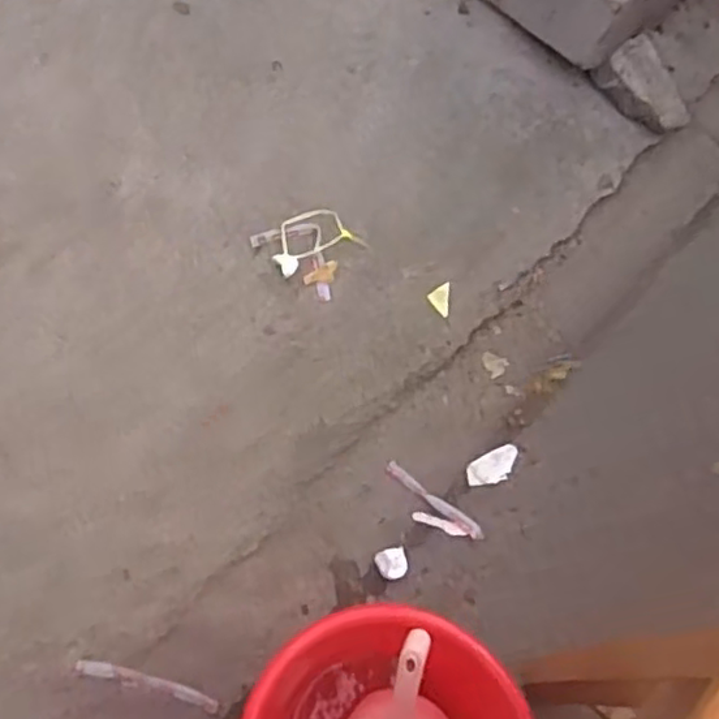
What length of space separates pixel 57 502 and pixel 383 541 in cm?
46.1

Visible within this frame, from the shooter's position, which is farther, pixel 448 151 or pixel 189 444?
pixel 448 151

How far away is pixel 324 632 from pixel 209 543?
30.9 centimetres

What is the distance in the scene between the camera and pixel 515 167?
1.289 m

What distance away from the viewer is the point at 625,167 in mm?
1346

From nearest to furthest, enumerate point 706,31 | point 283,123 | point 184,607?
point 184,607 → point 283,123 → point 706,31

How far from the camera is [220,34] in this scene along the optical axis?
124.2 cm

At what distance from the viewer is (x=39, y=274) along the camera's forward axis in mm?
1126

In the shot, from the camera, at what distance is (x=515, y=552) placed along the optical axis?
1.138 meters

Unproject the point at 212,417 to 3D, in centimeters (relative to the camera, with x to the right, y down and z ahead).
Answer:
(-21.5, 8.3, 113.1)

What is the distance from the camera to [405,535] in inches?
44.99

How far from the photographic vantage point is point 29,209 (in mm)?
1160

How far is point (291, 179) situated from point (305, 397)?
357mm

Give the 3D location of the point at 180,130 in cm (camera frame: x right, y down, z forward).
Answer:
(-29.7, -37.8, 124.4)

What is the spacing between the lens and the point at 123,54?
1265 millimetres

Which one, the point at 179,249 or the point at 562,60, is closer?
the point at 179,249

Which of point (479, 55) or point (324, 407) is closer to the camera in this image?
point (324, 407)

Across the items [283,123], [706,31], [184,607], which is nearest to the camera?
[184,607]

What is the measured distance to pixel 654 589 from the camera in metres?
1.114

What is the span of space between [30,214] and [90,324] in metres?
0.205

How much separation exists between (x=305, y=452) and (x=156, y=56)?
0.700 metres

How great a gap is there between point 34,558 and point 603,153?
1103 millimetres

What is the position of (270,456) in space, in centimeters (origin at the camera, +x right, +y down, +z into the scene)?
(-13.2, 13.9, 113.9)
